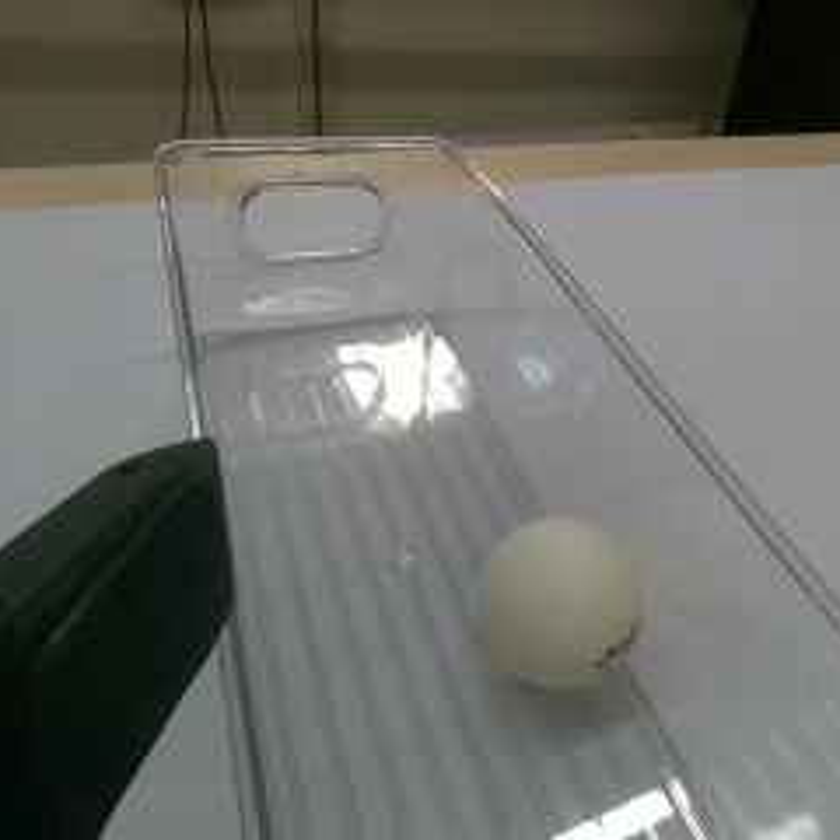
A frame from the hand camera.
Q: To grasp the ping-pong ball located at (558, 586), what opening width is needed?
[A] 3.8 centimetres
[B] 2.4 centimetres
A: [A] 3.8 centimetres
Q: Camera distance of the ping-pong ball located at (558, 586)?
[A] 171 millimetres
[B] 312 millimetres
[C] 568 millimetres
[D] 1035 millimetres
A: [A] 171 millimetres
